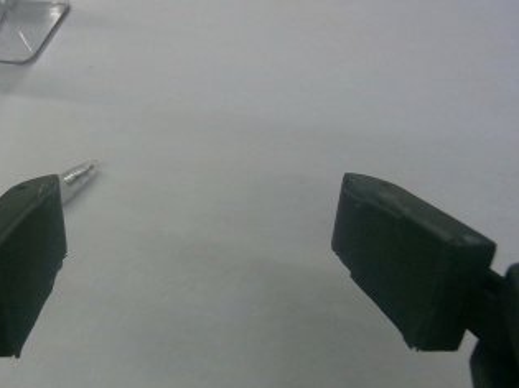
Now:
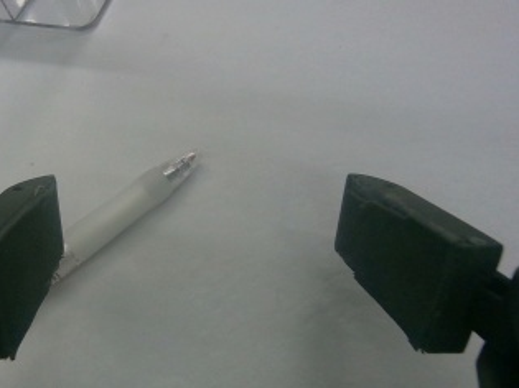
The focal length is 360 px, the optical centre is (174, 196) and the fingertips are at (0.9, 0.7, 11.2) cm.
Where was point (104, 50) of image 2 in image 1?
[39, 80]
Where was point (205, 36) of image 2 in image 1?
[122, 68]
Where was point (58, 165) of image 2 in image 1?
out of view
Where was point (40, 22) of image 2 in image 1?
out of view
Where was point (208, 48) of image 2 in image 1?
[123, 77]
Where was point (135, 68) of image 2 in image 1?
[62, 95]
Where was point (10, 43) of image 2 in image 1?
out of view
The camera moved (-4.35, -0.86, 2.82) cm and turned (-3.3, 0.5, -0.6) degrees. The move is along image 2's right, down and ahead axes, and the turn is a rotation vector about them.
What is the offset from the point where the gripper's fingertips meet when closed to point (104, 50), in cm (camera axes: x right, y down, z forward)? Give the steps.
In image 1: (39, 80)
Lens distortion: small
Without the rotation = (39, 80) rotated by (3.3, -0.5, 0.6) degrees = (34, 55)
Disparity in x = 34 - 104 = -70 px
Pixels from centre = 34 - 174 = -140 px
Depth = (focal length * move right - pixels from centre * move ahead) / disparity = (360 * (-4.35) - (-140) * 2.82) / (-70) = (-1566 - (-394.8)) / (-70) = -1171.2 / (-70) = 16.7 cm
Right of the camera = (x - centre x) * depth / focal length = (104 - 174) * 16.7 / 360 = -3.2 cm
Down from the camera = (y - centre y) * depth / focal length = (50 - 196) * 16.7 / 360 = -6.8 cm
Offset = (right, down, depth) - fingertips = (-3.2, -6.8, 16.7) - (0.9, 0.7, 11.2) = (-4.1, -7.5, 5.5) cm
Between the fingers? no
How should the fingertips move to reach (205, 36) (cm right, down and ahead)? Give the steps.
In image 1: (122, 68)
Lens distortion: small
Without the rotation = (122, 68) rotated by (3.3, -0.5, 0.6) degrees = (119, 43)
Disparity in x = 119 - 205 = -86 px
Pixels from centre = 119 - 174 = -55 px
Depth = (focal length * move right - pixels from centre * move ahead) / disparity = (360 * (-4.35) - (-55) * 2.82) / (-86) = (-1566 - (-155.1)) / (-86) = -1410.9 / (-86) = 16.4 cm
Right of the camera = (x - centre x) * depth / focal length = (205 - 174) * 16.4 / 360 = 1.4 cm
Down from the camera = (y - centre y) * depth / focal length = (36 - 196) * 16.4 / 360 = -7.3 cm
Offset = (right, down, depth) - fingertips = (1.4, -7.3, 16.4) - (0.9, 0.7, 11.2) = (0.5, -8.0, 5.2) cm
Between the fingers? no
